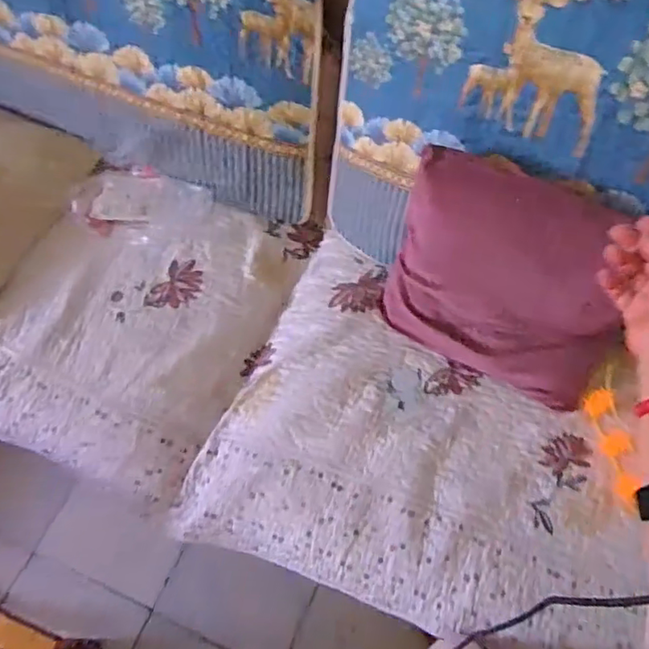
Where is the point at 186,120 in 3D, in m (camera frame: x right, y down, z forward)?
(-0.240, -0.367, 1.012)

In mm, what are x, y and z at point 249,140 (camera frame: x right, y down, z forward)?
(-129, -330, 997)

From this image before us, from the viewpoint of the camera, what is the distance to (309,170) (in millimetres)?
1048

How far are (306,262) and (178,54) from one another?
16.93 inches

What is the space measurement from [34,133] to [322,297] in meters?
0.629

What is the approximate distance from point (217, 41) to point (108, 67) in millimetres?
239

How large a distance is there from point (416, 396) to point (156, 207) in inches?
24.20

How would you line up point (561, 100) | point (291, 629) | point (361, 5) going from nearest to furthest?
point (561, 100) → point (361, 5) → point (291, 629)

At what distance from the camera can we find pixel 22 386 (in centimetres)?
104.2

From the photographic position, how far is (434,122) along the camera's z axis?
2.757ft

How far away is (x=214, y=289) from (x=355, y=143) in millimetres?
372

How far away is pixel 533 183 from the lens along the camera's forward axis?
734mm

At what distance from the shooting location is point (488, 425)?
3.011 ft

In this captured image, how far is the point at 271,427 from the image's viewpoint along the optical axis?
969 millimetres

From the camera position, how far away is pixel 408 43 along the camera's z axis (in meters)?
0.784

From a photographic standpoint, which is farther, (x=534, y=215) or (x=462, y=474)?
(x=462, y=474)

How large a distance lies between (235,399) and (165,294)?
0.240m

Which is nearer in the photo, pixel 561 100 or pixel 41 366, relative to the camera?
pixel 561 100

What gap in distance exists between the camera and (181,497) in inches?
39.55

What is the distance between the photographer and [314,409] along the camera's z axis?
3.148 ft

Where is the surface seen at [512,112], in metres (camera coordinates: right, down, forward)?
(0.276, -0.312, 0.763)

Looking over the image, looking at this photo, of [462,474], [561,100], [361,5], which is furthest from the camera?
[462,474]

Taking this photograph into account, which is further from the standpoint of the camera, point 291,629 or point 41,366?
point 291,629
